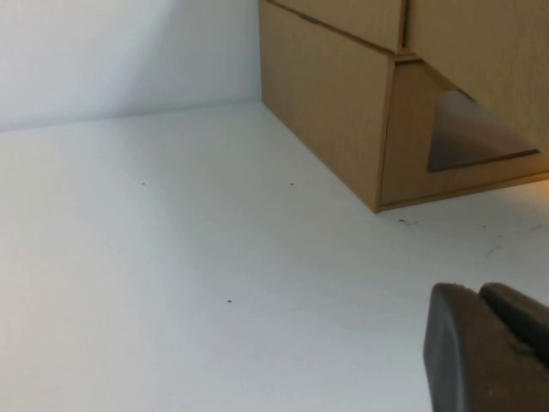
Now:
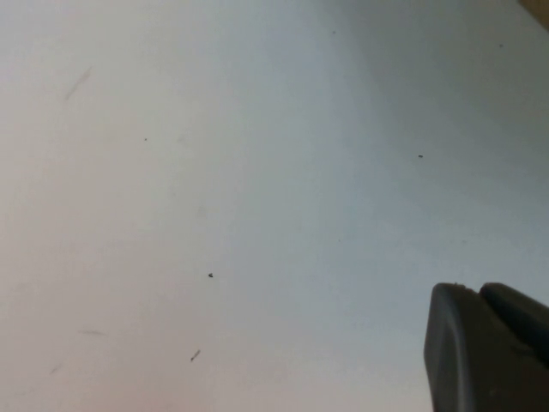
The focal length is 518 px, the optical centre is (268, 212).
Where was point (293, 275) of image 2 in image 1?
out of view
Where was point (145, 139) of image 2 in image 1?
out of view
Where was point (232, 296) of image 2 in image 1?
out of view
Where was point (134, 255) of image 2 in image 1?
out of view
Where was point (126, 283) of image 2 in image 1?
out of view
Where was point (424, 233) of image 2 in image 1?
[222, 384]
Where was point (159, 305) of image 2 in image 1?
out of view
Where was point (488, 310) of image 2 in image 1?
on the gripper
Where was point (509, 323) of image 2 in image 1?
on the gripper
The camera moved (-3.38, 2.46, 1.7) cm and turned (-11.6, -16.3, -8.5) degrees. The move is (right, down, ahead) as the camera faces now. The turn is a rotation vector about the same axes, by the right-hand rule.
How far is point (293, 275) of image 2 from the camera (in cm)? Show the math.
In image 1: out of view, so can't triangulate
Estimated depth ≈ 26.8 cm
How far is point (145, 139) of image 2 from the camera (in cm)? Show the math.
In image 1: out of view, so can't triangulate
Estimated depth ≈ 31.8 cm
